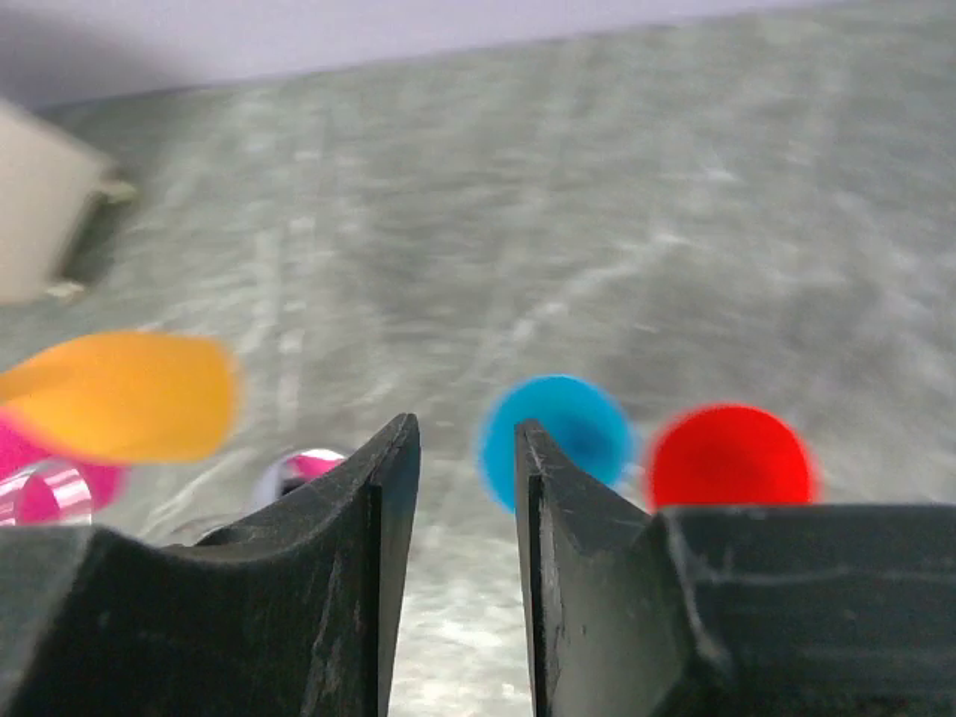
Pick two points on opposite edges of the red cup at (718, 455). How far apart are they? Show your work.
Physical span ≈ 8.0 cm
Endpoints: (649, 458), (809, 453)
Span in the image = sqrt((809 - 649)^2 + (458 - 453)^2) = 160 px
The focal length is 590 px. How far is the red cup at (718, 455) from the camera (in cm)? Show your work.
Depth = focal length * physical span / span in the image = 590 * 8.0 / 160 = 29.5 cm
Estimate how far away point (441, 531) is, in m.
0.506
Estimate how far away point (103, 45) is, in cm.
58.1
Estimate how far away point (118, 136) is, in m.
0.667
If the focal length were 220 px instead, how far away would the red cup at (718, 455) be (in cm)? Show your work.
Depth = focal length * physical span / span in the image = 220 * 8.0 / 160 = 11.0 cm
